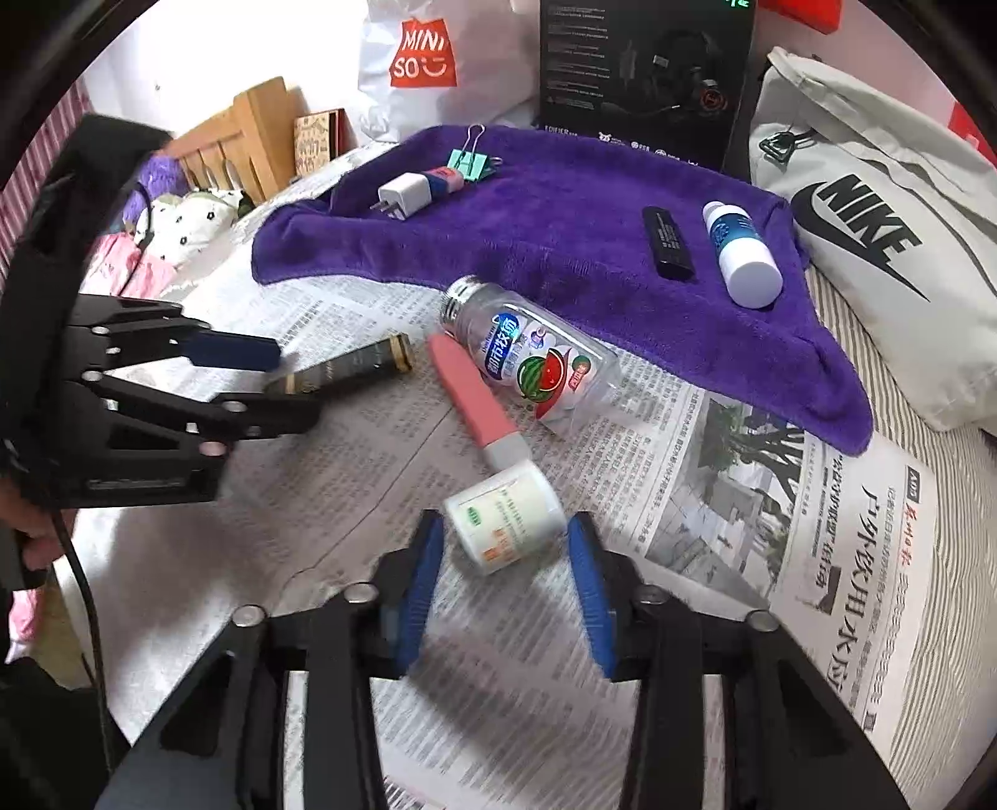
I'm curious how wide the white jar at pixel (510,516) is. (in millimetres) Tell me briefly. roughly 32mm
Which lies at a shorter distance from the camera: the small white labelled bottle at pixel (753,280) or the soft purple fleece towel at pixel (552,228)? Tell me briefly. Going with the small white labelled bottle.
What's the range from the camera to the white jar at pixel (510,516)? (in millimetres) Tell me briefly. Around 113mm.
